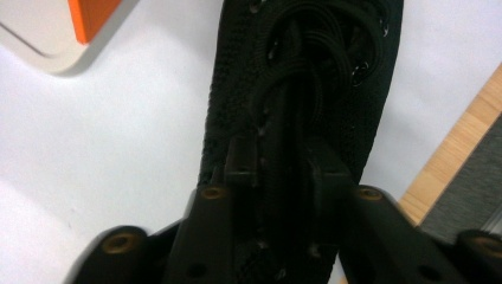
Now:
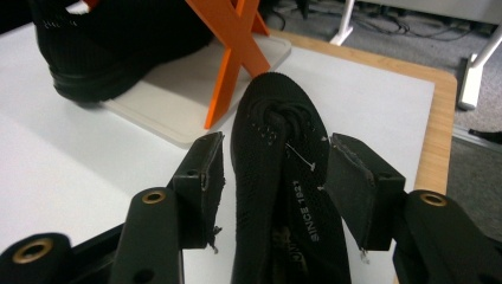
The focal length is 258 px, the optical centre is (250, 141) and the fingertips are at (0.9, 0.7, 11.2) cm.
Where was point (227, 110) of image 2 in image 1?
[119, 5]
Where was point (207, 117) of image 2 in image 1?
[74, 18]
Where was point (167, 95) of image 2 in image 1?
out of view
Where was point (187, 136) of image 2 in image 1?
[49, 57]
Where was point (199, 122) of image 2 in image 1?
[63, 28]
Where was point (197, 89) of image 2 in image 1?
out of view
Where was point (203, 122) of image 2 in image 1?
[70, 28]
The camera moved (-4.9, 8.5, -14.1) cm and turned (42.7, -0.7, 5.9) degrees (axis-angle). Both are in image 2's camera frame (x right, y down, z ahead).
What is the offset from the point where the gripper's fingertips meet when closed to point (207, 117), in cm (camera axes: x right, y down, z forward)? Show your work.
In image 1: (74, 18)
Lens distortion: small
With the camera's turn undone = (74, 18) rotated by (-42.7, 0.7, -5.9) degrees = (83, 239)
Shift in x = 83 - 207 = -124 px
Pixels from centre = 83 - 250 = -167 px
Depth = (focal length × move right - pixels from centre × move ahead) / shift = (258 × (-4.9) - (-167) × (-14.1)) / (-124) = (-1264.2 - 2354.7) / (-124) = -3618.9 / (-124) = 29.2 cm
Right of the camera = (x - centre x) × depth / focal length = (207 - 250) × 29.2 / 258 = -4.9 cm
Down from the camera = (y - centre y) × depth / focal length = (117 - 141) × 29.2 / 258 = -2.7 cm
Offset = (right, down, depth) - fingertips = (-4.9, -2.7, 29.2) - (0.9, 0.7, 11.2) = (-5.8, -3.4, 18.0) cm
Between the fingers? no
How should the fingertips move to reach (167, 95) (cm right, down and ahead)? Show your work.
In image 1: out of view, so can't triangulate
Depth by eye ≈ 34.1 cm
Right of the camera = (x - centre x) × depth / focal length = (167 - 250) × 34.1 / 258 = -11.0 cm
Down from the camera = (y - centre y) × depth / focal length = (95 - 141) × 34.1 / 258 = -6.1 cm
Offset = (right, down, depth) - fingertips = (-11.0, -6.1, 34.1) - (0.9, 0.7, 11.2) = (-11.9, -6.8, 22.9) cm
Between the fingers? no
